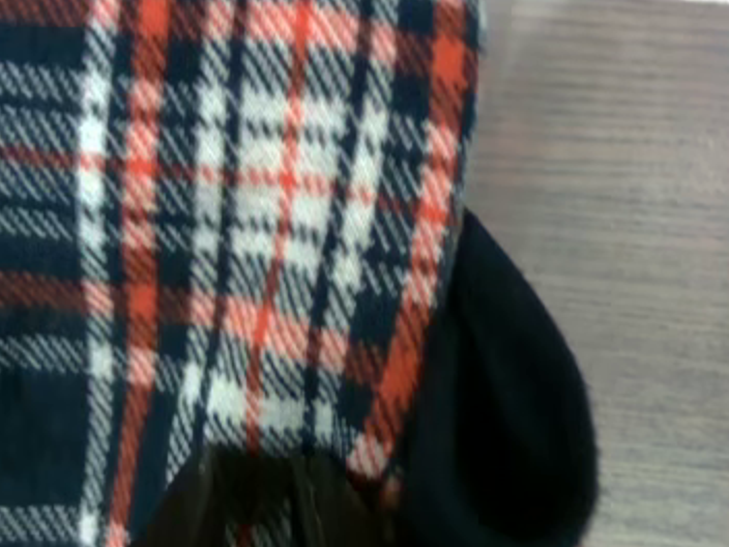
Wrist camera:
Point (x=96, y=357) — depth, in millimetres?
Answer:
93 millimetres
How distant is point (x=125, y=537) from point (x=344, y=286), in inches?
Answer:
2.0 inches
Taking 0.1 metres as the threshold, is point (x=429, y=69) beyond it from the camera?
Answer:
no
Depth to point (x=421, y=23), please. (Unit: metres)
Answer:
0.085 metres
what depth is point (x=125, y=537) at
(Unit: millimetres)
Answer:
98 millimetres
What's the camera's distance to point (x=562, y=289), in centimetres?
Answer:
16.4 centimetres
